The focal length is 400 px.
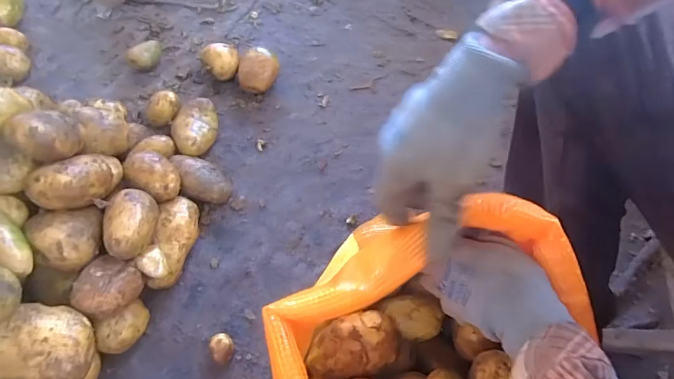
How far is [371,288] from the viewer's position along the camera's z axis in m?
0.337

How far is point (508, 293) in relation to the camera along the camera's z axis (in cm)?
31.5

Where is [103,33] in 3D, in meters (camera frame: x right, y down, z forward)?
(-0.459, -0.305, 0.784)

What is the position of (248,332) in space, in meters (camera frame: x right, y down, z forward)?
(-0.116, 0.188, 0.523)

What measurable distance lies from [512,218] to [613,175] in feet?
0.557

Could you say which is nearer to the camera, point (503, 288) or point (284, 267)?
point (503, 288)

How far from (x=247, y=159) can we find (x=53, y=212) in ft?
0.914

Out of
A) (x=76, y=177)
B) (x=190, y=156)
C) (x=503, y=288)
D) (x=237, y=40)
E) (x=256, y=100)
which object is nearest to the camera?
(x=503, y=288)

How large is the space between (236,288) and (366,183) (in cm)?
25.2

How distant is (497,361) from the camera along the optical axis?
0.388m

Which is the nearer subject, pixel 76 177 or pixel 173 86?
pixel 76 177

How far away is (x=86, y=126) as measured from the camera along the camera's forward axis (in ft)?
1.743

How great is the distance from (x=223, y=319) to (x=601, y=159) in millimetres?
484

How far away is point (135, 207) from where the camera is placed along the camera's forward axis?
488 mm

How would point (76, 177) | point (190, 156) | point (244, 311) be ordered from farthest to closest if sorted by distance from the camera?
point (190, 156)
point (244, 311)
point (76, 177)

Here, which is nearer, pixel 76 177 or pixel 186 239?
pixel 76 177

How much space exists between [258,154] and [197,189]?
0.124m

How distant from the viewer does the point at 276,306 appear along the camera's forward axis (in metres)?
0.341

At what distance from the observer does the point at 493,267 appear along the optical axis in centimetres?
33.3

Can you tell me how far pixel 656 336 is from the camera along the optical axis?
46.2 centimetres

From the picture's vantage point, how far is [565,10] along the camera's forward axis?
24.8cm

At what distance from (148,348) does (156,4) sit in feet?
2.227

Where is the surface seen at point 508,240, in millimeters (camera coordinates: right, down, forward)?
(149, 44, 348)
